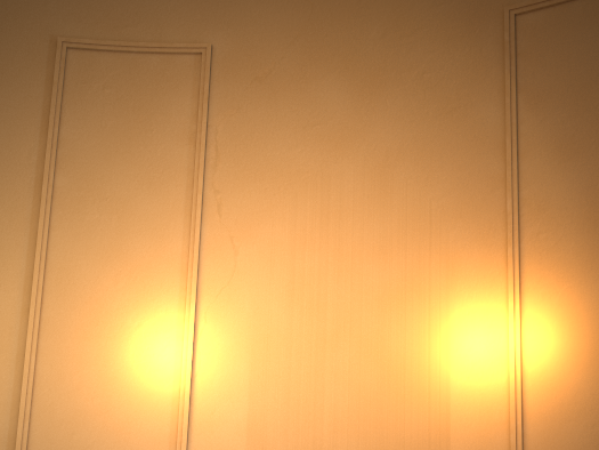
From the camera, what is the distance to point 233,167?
4550mm

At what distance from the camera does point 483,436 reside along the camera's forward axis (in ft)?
12.5

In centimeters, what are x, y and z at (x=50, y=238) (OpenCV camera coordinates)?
(-109, 6, 444)

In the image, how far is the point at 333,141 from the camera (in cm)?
450

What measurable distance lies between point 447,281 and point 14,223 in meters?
1.89

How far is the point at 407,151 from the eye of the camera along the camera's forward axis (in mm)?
4367

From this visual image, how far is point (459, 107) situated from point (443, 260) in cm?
67

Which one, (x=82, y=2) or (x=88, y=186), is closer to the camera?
(x=88, y=186)

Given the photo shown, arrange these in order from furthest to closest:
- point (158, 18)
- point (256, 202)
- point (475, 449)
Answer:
point (158, 18), point (256, 202), point (475, 449)

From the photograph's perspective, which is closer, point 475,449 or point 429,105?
point 475,449

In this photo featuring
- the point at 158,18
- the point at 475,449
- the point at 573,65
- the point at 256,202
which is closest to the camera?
the point at 475,449

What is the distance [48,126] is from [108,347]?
1061mm

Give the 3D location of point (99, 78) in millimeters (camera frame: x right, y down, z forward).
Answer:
(-911, -662, 4723)

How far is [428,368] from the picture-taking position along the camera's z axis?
400cm

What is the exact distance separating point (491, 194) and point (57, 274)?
6.15ft

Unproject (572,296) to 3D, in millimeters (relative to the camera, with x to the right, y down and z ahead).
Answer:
(1037, 272, 3837)

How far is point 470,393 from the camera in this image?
12.8ft

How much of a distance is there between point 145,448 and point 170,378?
31cm

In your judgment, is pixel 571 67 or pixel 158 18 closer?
pixel 571 67

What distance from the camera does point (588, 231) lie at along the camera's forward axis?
389 cm

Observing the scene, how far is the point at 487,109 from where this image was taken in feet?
14.0

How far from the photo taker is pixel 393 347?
4.09 metres

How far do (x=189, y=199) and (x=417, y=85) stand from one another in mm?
1107
